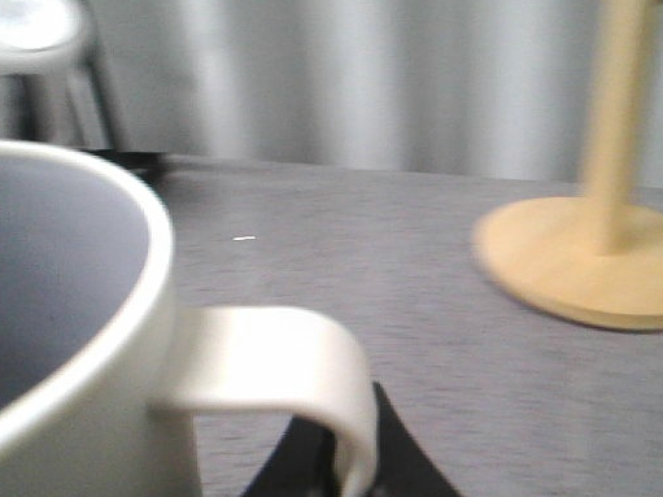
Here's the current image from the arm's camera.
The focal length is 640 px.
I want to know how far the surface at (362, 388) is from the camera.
Roughly 8.1 cm.
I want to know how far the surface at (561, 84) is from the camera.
Roughly 46.6 cm.
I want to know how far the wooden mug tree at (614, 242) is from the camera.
Roughly 34.3 cm.
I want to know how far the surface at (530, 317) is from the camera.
Roughly 32.0 cm.
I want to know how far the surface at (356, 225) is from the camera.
Roughly 42.3 cm.
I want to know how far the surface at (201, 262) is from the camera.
Roughly 38.5 cm.
